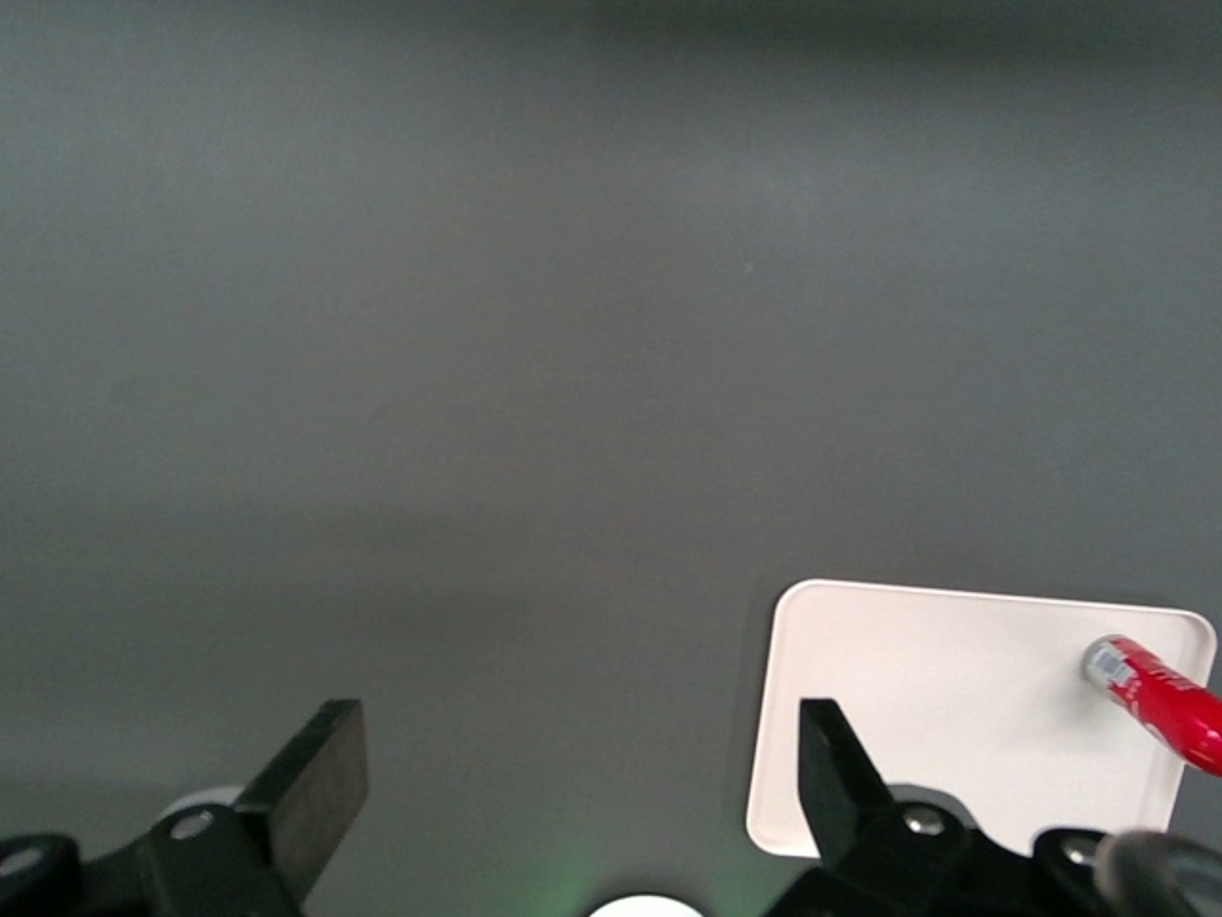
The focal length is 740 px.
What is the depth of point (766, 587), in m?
0.621
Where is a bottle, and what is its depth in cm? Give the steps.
Position in the image: (1154, 698)
Edges: (1145, 727), (1180, 674)
Span in the image = sqrt((1180 - 1145)**2 + (727 - 674)**2) = 64 px
True span ~ 4.8 cm
Distance = focal length * true span / span in the image = 740 * 4.8 / 64 = 55.5 cm
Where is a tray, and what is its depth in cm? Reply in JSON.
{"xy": [917, 709], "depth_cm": 63.9}
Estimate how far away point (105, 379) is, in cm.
58.7
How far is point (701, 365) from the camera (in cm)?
58.5
